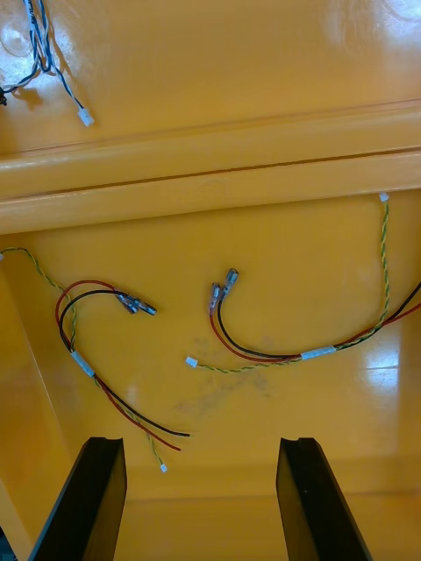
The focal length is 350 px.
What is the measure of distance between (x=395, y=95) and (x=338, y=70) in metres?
0.034

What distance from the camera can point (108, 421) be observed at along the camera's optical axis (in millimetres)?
281

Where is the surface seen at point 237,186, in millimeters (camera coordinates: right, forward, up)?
(14, 144, 39)

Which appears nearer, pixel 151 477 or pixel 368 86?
pixel 368 86

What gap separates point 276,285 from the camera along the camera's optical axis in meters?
0.228

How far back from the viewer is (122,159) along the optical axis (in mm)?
142

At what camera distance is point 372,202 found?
20.6 centimetres

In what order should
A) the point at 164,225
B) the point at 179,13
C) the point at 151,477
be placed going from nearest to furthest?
the point at 179,13
the point at 164,225
the point at 151,477

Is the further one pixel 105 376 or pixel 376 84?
pixel 105 376

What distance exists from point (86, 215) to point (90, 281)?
90 millimetres

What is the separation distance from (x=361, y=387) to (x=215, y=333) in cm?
11.9

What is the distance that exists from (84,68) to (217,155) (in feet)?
0.343

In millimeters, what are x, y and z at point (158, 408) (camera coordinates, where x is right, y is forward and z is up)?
(-35, 273, -102)

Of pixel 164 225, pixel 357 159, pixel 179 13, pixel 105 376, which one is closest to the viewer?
pixel 357 159

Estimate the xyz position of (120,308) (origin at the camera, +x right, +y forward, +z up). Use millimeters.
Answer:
(-57, 240, -20)

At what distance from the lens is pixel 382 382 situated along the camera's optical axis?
0.836 feet

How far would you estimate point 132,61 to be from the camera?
18.2 cm

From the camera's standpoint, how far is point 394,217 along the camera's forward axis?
208 mm

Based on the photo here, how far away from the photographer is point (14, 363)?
0.243 meters

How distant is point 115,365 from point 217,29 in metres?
0.222

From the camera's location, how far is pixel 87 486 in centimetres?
8.3

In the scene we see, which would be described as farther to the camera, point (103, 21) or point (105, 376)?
point (105, 376)

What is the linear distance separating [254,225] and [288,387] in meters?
0.127
